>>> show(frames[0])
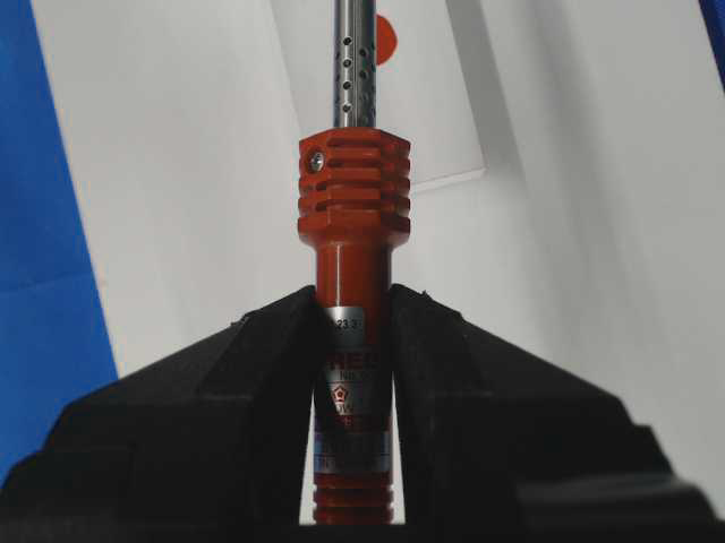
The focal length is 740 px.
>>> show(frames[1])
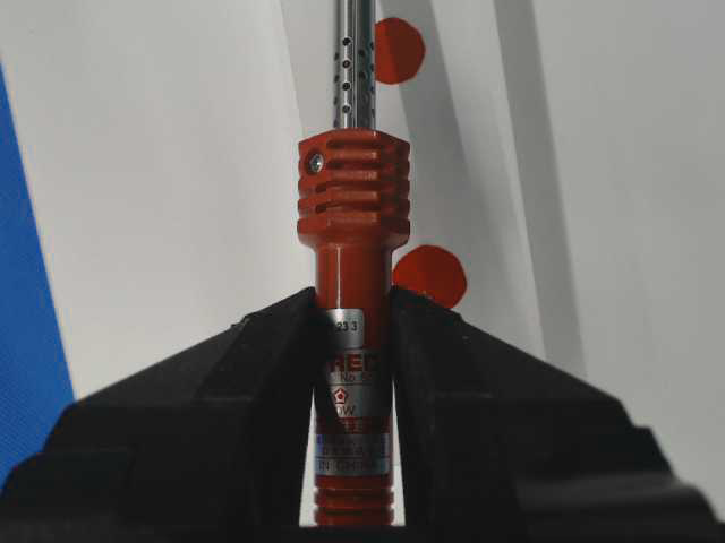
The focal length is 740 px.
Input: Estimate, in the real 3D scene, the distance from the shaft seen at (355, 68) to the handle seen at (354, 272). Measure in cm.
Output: 4.4 cm
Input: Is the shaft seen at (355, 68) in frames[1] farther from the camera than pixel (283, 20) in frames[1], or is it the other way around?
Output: Pixel (283, 20) in frames[1]
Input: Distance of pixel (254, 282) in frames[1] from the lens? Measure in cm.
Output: 21.9 cm
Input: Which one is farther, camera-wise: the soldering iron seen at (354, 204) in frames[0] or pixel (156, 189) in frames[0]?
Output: Pixel (156, 189) in frames[0]
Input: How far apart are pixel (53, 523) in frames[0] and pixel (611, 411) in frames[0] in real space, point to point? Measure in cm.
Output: 5.9 cm
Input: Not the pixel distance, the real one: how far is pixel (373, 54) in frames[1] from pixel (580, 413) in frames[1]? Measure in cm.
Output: 10.2 cm
